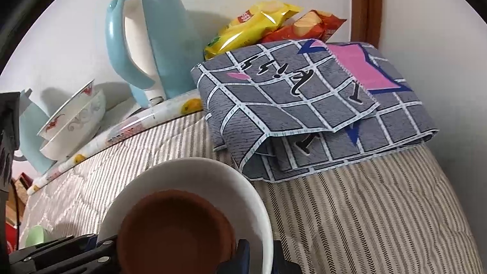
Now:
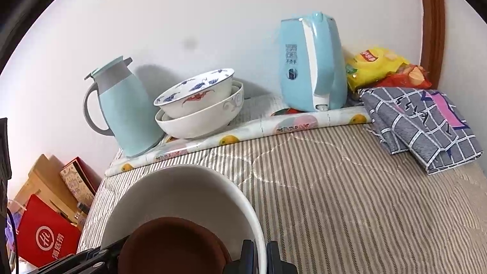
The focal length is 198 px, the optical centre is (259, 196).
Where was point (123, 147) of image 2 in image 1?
[36, 168]
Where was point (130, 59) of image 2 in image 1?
[30, 90]
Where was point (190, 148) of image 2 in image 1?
[60, 169]
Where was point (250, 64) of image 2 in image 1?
hidden
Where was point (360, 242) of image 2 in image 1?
out of view
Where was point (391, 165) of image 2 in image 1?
hidden
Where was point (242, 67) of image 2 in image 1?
hidden
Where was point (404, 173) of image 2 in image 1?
hidden
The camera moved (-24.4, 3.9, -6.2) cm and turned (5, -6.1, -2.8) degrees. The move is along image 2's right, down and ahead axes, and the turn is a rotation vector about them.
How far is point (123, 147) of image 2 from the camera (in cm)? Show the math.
In image 1: (36, 168)
Lens distortion: too large to triangulate
Estimated depth ≈ 38.7 cm
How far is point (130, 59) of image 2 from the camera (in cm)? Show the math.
In image 1: (30, 90)
Lens distortion: too large to triangulate
Estimated depth ≈ 29.9 cm
